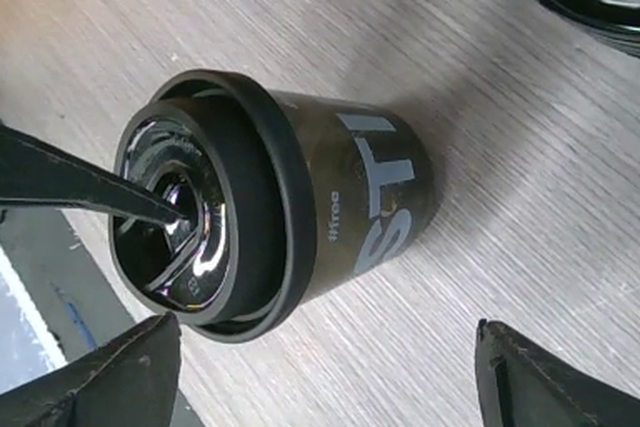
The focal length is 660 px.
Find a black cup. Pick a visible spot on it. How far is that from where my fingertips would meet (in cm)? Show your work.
Where the fingertips would meet: pixel (322, 335), depth ≈ 14.9 cm
Black cup: pixel (300, 190), depth ≈ 18.3 cm
Ahead = object depth - fingertip depth = 18.3 - 14.9 = 3.4 cm
Right of the fingertips ≈ -0.7 cm
Down from the fingertips ≈ -3.6 cm
Distance = sqrt(ahead^2 + right^2 + down^2) = sqrt(3.4^2 + (-0.7)^2 + (-3.6)^2) = 5.0 cm
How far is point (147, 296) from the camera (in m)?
0.210
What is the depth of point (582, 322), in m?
0.232
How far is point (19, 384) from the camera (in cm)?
59.8
